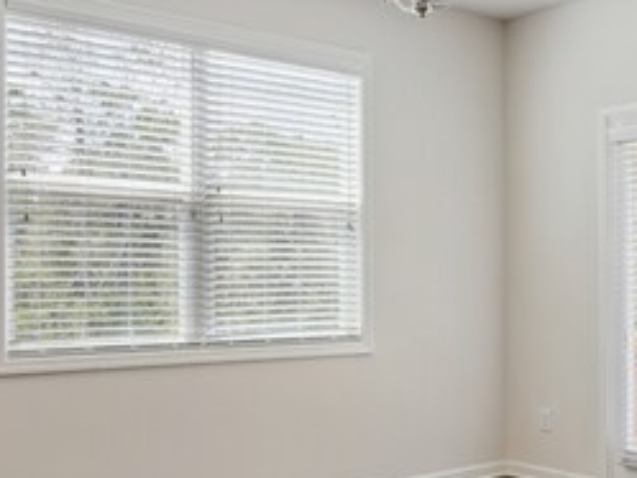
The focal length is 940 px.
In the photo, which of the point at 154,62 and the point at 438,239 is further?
the point at 438,239

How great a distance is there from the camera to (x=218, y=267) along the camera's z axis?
4738 millimetres

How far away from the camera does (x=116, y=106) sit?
14.7 feet

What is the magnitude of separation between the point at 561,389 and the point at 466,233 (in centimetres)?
110

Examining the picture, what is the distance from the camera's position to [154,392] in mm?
4510

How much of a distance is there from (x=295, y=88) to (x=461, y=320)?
170cm

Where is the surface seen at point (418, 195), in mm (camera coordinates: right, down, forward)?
(588, -250, 5453)

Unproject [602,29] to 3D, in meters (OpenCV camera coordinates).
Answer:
(1.61, -1.19, 5.21)

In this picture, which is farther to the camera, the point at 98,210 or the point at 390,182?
the point at 390,182

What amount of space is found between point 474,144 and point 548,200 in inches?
22.6

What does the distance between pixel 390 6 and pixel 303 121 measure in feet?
2.83

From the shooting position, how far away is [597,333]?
517 centimetres

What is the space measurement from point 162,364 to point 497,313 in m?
2.23

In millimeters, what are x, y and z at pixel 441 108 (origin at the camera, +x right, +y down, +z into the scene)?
(737, -770, 5571)

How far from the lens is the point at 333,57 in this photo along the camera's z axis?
16.8ft

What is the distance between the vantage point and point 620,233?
5.08 m

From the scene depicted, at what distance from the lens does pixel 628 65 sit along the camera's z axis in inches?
199

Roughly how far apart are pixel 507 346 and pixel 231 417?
1.92m

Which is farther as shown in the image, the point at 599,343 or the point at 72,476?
the point at 599,343

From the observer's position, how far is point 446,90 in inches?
220

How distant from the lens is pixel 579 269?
5.32 m
